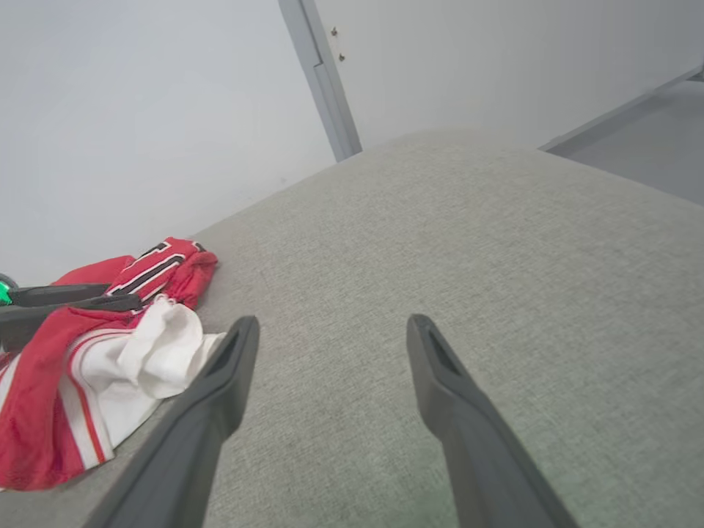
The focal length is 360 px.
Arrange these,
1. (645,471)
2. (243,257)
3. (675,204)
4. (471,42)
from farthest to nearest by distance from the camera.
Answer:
(471,42) > (243,257) > (675,204) > (645,471)

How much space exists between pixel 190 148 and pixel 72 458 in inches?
18.44

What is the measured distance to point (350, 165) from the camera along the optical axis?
0.45 meters

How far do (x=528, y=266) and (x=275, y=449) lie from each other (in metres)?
0.18

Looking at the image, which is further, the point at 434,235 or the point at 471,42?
the point at 471,42

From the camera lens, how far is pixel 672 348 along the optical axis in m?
0.17

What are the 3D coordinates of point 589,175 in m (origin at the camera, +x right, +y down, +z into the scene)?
(0.187, -0.070, 0.298)

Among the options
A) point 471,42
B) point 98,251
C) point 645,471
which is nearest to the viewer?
point 645,471

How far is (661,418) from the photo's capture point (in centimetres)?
15.5

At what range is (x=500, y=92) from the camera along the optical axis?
2.629 ft

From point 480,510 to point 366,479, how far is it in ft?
0.40

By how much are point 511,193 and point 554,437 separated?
7.81 inches

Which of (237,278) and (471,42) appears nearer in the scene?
(237,278)

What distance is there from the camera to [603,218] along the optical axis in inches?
10.03

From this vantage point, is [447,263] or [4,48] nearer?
[447,263]

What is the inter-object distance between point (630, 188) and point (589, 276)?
0.10 meters

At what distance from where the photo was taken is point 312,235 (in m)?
0.33

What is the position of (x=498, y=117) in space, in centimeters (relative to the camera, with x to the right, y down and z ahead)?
(32.2, -32.4, 82.7)

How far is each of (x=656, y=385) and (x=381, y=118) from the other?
645 millimetres

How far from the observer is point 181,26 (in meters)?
0.48

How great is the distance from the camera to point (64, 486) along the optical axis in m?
0.20

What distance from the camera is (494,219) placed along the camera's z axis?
28.3 cm

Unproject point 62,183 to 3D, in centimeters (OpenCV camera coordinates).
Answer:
(-42.5, -11.8, 49.6)
